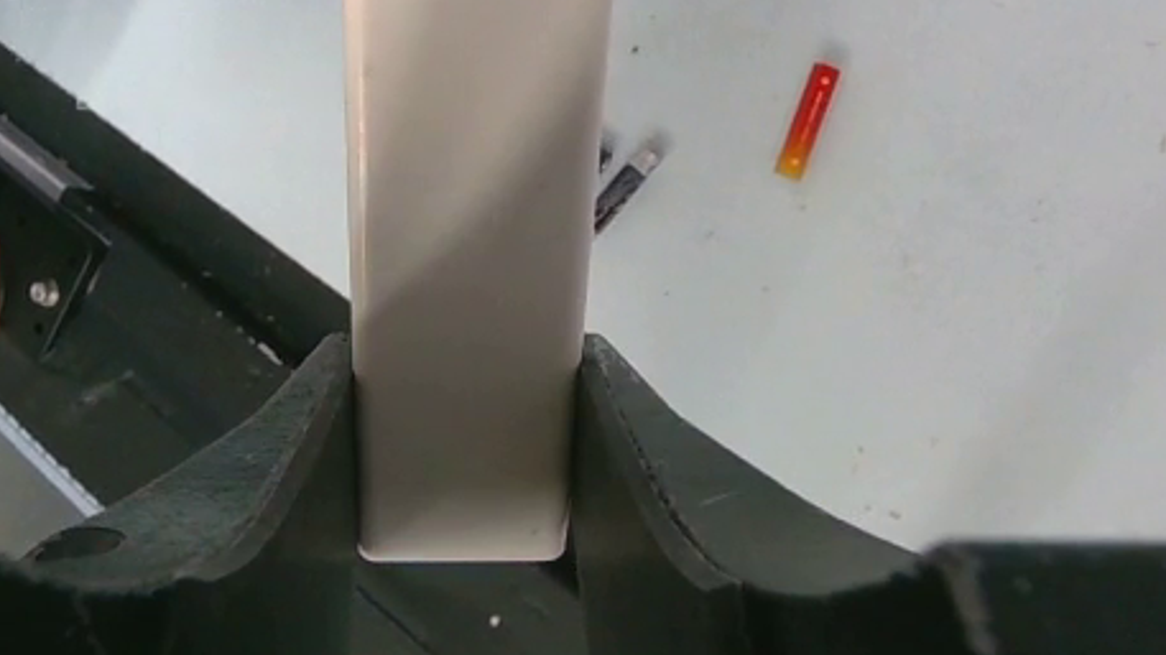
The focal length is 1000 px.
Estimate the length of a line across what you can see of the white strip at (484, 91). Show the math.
Physical size: about 2.8 cm
Opposite edges: (348, 91), (600, 91)
Size in pixels = 600 - 348 = 252 px
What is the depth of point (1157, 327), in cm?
32.3
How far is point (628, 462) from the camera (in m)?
0.095
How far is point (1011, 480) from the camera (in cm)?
33.8
